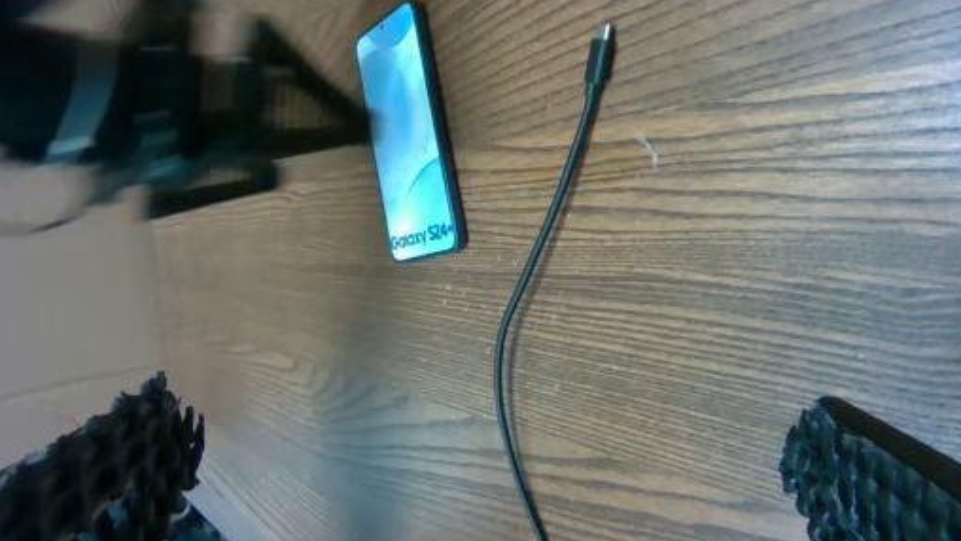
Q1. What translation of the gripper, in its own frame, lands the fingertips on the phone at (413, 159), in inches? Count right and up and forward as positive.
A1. [-2.4, -2.5, 11.2]

